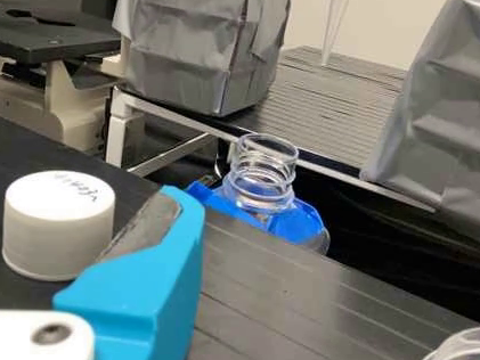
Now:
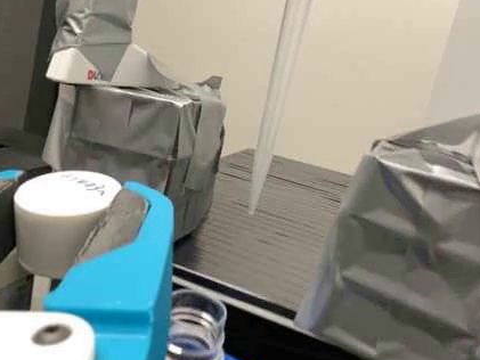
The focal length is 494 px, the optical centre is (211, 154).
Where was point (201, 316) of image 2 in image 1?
[270, 156]
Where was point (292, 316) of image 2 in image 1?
[356, 172]
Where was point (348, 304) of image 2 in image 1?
[417, 153]
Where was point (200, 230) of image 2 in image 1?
[262, 105]
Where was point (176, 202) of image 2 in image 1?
[242, 68]
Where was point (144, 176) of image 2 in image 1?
[213, 38]
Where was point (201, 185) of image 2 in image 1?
[266, 56]
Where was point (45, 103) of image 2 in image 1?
[98, 6]
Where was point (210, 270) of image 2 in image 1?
[275, 134]
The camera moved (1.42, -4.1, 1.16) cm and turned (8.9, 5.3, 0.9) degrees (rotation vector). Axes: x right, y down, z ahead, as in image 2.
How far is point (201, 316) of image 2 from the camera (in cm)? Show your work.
In image 1: (270, 156)
Lens distortion: small
Corrected for the turn = (270, 156) rotated by (-8.9, -5.3, -0.9) degrees = (225, 233)
Shift in y = 233 - 316 = -83 px
Pixels from centre = 233 - 154 = 79 px
Depth = (focal length * move down - pixels from centre * move ahead) / shift = (494 * (-4.1) - 79 * 1.16) / (-83) = (-2025.4 - 91.64) / (-83) = -2117.04 / (-83) = 25.5 cm
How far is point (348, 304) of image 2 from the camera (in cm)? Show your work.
In image 1: (417, 153)
Lens distortion: small
Corrected for the turn = (417, 153) rotated by (-8.9, -5.3, -0.9) degrees = (368, 226)
Shift in y = 226 - 304 = -78 px
Pixels from centre = 226 - 154 = 72 px
Depth = (focal length * move down - pixels from centre * move ahead) / shift = (494 * (-4.1) - 72 * 1.16) / (-78) = (-2025.4 - 83.52) / (-78) = -2108.92 / (-78) = 27.0 cm
